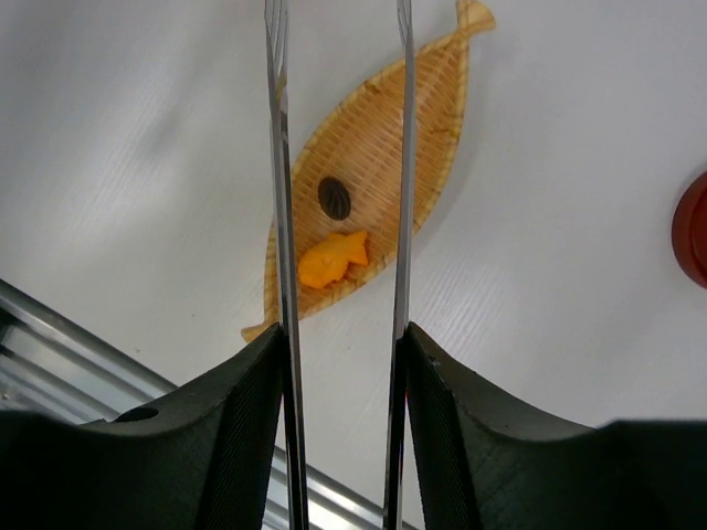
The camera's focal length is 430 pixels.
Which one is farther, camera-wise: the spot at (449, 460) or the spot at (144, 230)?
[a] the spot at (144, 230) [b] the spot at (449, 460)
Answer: [a] the spot at (144, 230)
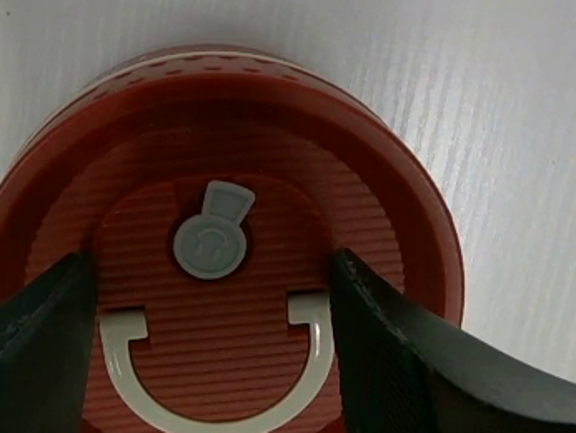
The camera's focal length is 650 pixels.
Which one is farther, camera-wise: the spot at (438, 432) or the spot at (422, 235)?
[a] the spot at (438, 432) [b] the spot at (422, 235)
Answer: [b] the spot at (422, 235)
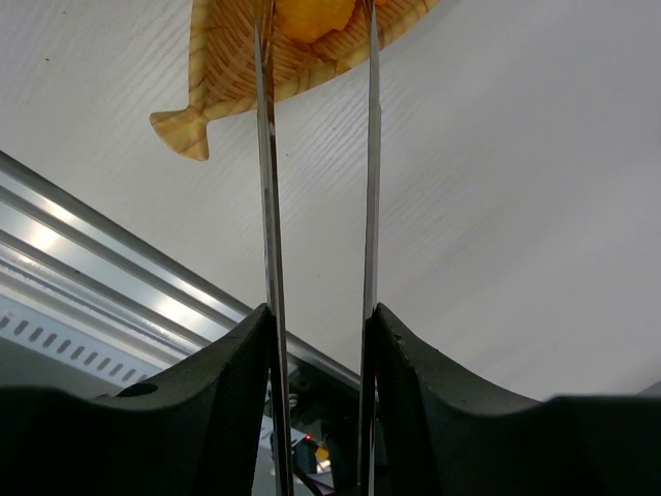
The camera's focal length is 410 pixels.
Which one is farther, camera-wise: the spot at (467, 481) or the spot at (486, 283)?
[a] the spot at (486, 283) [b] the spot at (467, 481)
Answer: [a] the spot at (486, 283)
